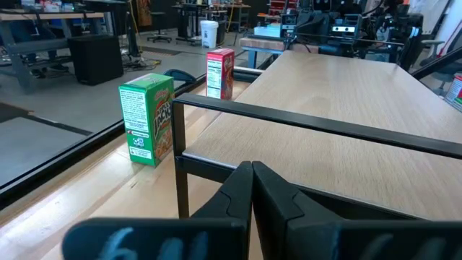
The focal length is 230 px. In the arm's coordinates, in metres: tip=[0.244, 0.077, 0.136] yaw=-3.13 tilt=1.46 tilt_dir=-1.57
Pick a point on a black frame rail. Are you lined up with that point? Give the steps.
Black frame rail: pixel (350, 208)
Where the gripper would land, going straight down: (251, 197)
Error right in the image ~ 0.052 m
Error up in the image ~ -0.001 m
Image right, in the arm's axes = (cos(yaw), sin(yaw)) = (cos(-3.13), sin(-3.13)) = (-1.000, -0.012)
Image up, in the arm's axes = (-sin(yaw), cos(yaw)) = (0.012, -1.000)
Move = error right * image right + error up * image up = 0.052 * (-1.000, -0.012) + (-0.001) * (0.012, -1.000) = (-0.052, 0.000) m
New position = tip + move = (0.244, 0.077) + (-0.052, 0.000) = (0.192, 0.077) m
Length of the move = sqrt((-0.052)**2 + 0.000**2) = 0.052 m
Lined up (within 0.02 m)? 0.052 >= 0.02, so no
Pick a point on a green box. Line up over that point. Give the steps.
Green box: pixel (146, 93)
Where the gripper would land, going straight down: (251, 197)
Error right in the image ~ -0.119 m
Error up in the image ~ 0.199 m
Image right, in the arm's axes = (cos(yaw), sin(yaw)) = (cos(-3.13), sin(-3.13)) = (-1.000, -0.012)
Image up, in the arm's axes = (-sin(yaw), cos(yaw)) = (0.012, -1.000)
Move = error right * image right + error up * image up = -0.119 * (-1.000, -0.012) + 0.199 * (0.012, -1.000) = (0.121, -0.198) m
New position = tip + move = (0.244, 0.077) + (0.121, -0.198) = (0.365, -0.121) m
Length of the move = sqrt(0.121**2 + (-0.198)**2) = 0.232 m
Lined up before the move (within 0.02 m)? 0.232 >= 0.02, so no
